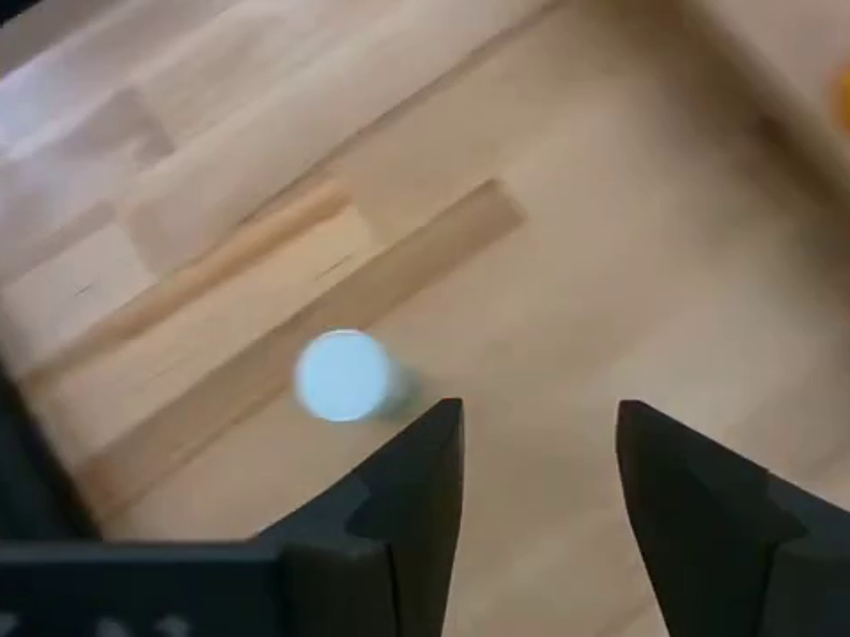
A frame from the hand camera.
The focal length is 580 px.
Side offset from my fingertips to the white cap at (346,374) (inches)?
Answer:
2 in to the left
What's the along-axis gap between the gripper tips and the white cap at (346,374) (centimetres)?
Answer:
roughly 5 cm
